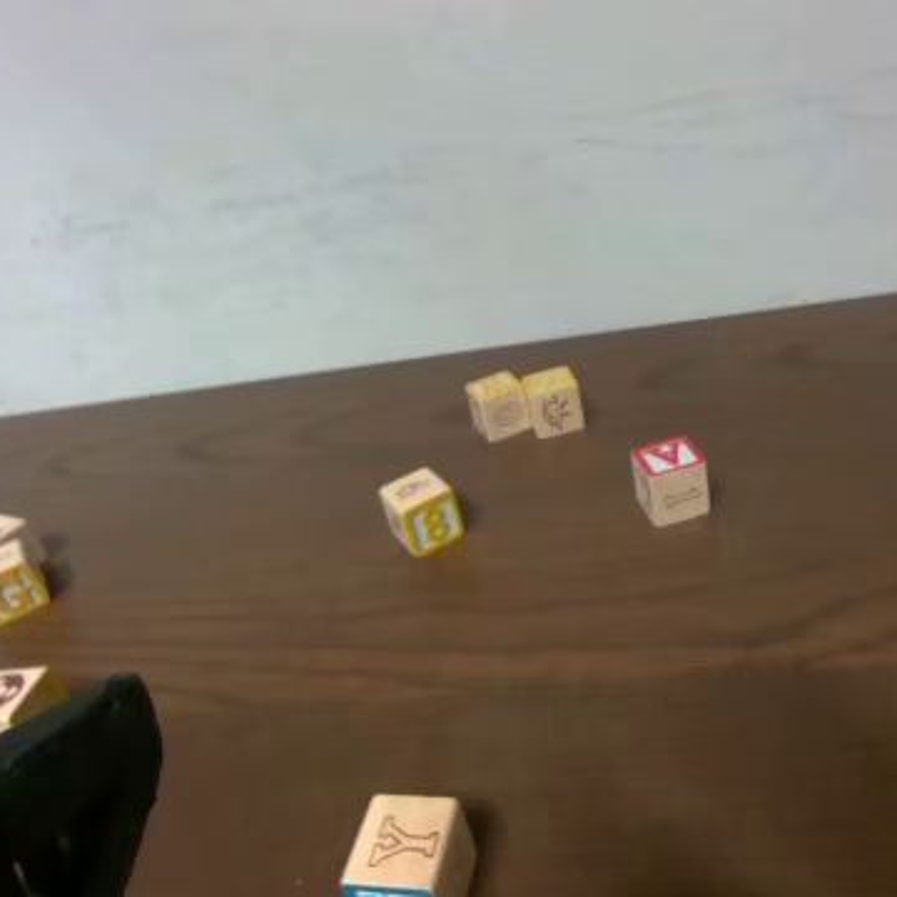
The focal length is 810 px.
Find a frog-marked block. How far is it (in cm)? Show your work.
Position in the image: (417, 497)
Edge pixels: (404, 476), (440, 547)
Size in pixels = √((440 - 404)² + (547 - 476)²) = 80 px
Real size ≈ 4.0 cm
Depth = focal length × real size / size in pixels = 810 × 4.0 / 80 = 40.5 cm
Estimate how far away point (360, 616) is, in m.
0.380
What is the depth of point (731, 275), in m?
0.565
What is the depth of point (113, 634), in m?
0.403
